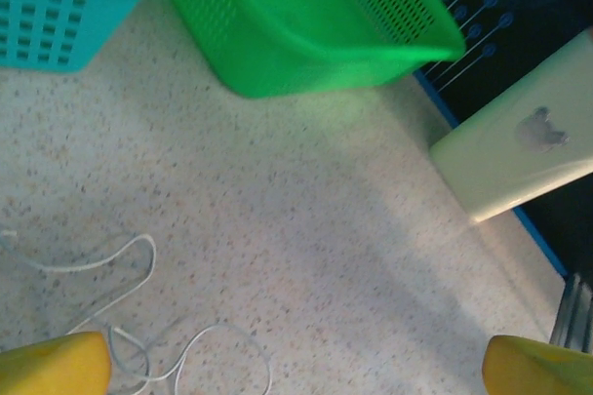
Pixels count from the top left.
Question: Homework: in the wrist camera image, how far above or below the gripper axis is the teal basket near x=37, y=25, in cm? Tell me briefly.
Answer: Shift 7.2 cm up to line up.

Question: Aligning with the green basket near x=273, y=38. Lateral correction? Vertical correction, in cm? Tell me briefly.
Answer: The move is 1.6 cm to the left and 6.4 cm up.

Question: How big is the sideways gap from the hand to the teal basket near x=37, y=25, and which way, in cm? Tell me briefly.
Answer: Just about 14.0 cm to the left.

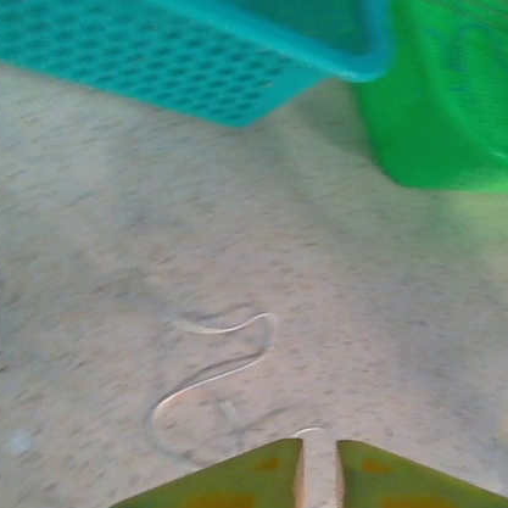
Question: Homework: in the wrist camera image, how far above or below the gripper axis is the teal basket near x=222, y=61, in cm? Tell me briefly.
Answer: Shift 6.8 cm up to line up.

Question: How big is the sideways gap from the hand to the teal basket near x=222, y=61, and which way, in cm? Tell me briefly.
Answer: Just about 5.0 cm to the left.

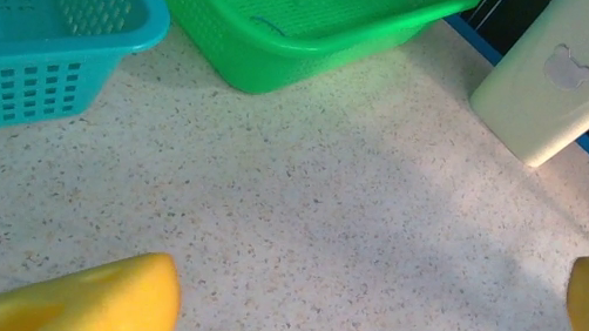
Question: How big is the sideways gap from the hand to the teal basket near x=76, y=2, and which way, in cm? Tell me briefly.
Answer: Just about 22.3 cm to the left.

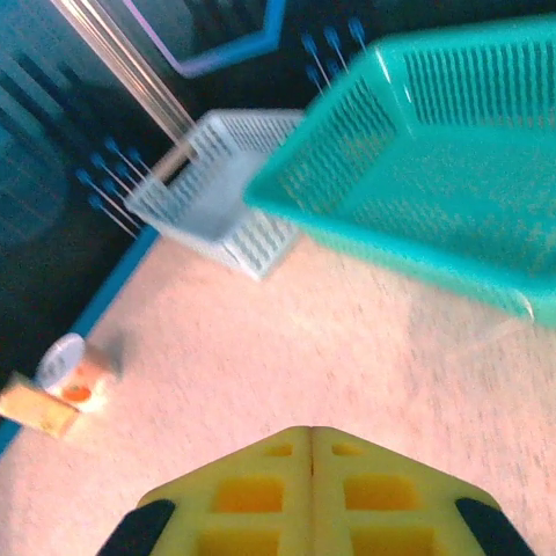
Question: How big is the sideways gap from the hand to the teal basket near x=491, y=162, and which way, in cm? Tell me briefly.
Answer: Just about 18.7 cm to the right.

